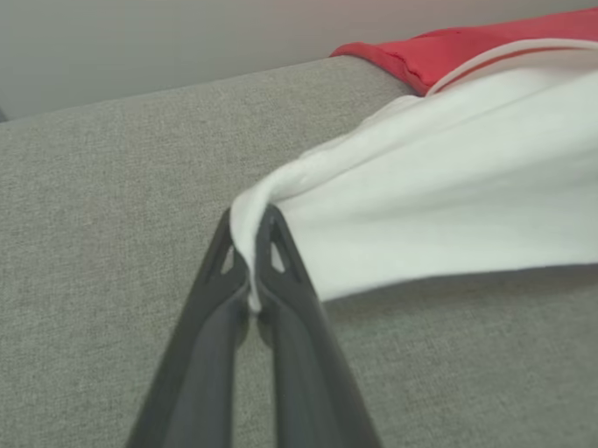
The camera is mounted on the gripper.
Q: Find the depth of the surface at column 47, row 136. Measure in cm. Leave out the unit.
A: 22.5
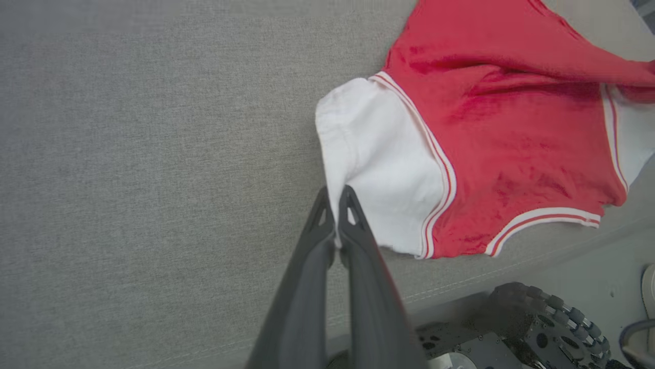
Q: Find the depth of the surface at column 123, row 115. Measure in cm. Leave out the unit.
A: 18.9
